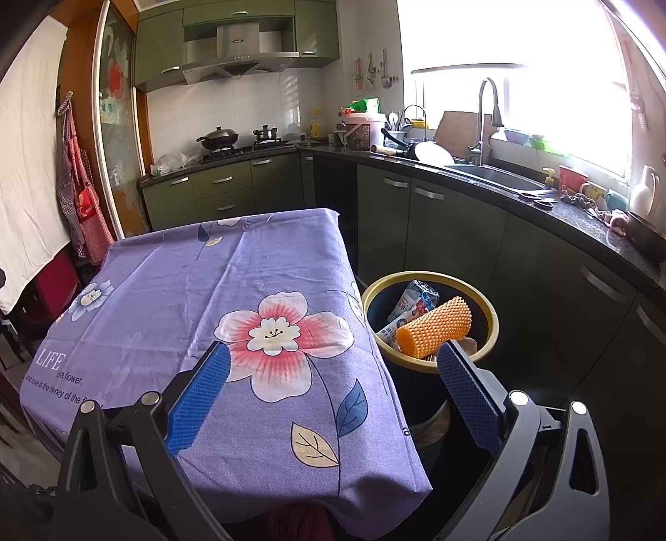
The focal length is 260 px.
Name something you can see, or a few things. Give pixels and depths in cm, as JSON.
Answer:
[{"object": "orange bumpy roll", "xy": [435, 327], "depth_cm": 34.0}, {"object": "yellow-rimmed trash bin", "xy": [493, 325], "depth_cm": 33.6}]

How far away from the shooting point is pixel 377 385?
0.245 m

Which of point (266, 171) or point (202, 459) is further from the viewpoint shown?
point (266, 171)

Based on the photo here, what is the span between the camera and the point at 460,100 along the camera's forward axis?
1.082 meters

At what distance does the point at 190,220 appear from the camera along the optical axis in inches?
68.74

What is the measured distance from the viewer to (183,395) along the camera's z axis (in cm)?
7.0

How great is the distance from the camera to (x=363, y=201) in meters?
1.204

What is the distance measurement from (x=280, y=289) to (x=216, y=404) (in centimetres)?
19.6

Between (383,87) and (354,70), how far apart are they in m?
0.446

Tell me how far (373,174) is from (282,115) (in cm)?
161.9

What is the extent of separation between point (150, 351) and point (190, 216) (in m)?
1.782

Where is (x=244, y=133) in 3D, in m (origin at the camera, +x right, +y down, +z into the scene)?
(-0.791, -1.300, 2.026)

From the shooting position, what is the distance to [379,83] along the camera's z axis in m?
1.509

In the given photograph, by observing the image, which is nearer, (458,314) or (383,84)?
(458,314)

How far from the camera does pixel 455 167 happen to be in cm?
90.5

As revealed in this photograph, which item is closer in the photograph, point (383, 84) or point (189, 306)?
point (189, 306)

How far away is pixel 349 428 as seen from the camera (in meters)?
0.193

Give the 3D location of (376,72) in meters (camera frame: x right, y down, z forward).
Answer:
(0.349, -1.527, 1.473)
